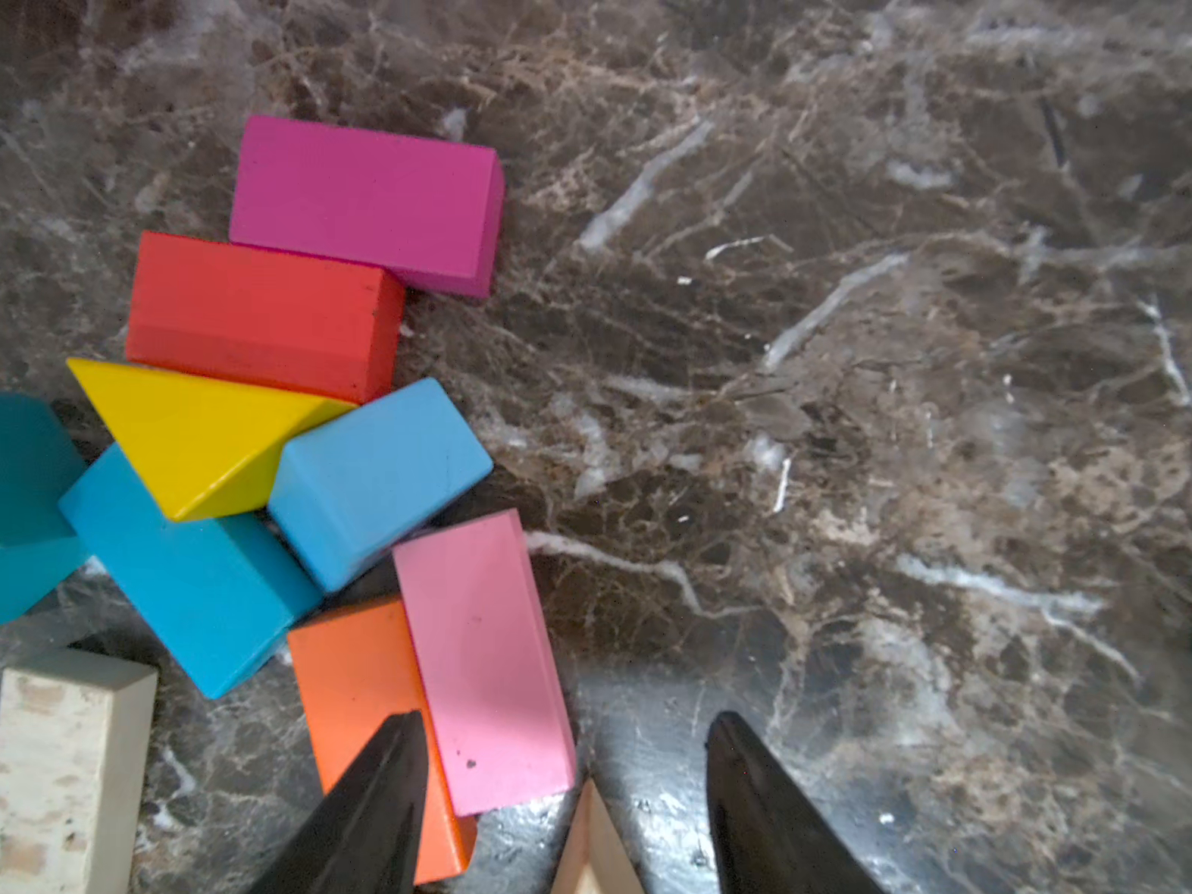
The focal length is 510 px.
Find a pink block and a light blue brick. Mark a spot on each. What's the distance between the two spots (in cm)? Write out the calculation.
Pink block: pixel (392, 201), depth ≈ 11.7 cm
Light blue brick: pixel (377, 469), depth ≈ 11.3 cm
Offset across the image ≈ 5.8 cm
Depth offset = 11.7 − 11.3 = 0.4 cm
Total distance = √(offset across the image² + depth offset²) = √(5.8² + 0.4²) = 5.8 cm
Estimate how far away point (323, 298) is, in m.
0.12
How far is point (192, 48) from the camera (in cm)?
13.5
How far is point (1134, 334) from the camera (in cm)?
12.0
